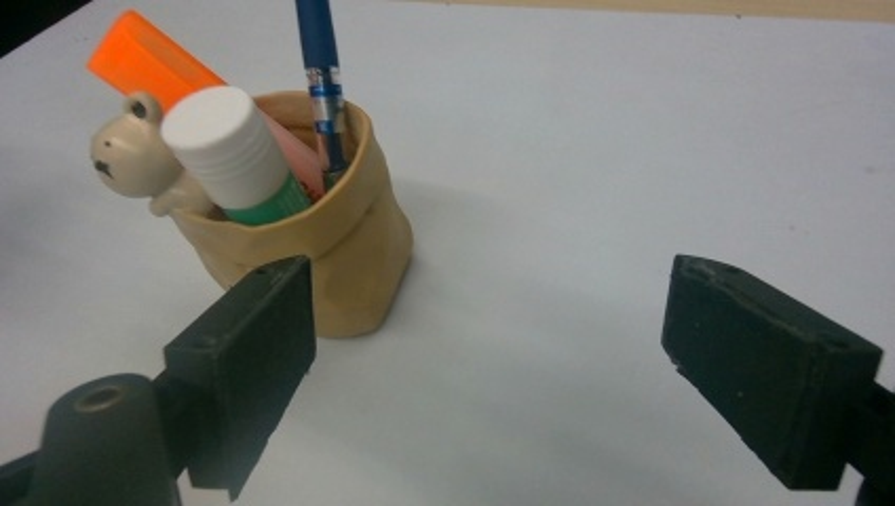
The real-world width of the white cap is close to three centimetres.
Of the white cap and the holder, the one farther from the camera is the holder.
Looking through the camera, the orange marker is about fourteen centimetres away.
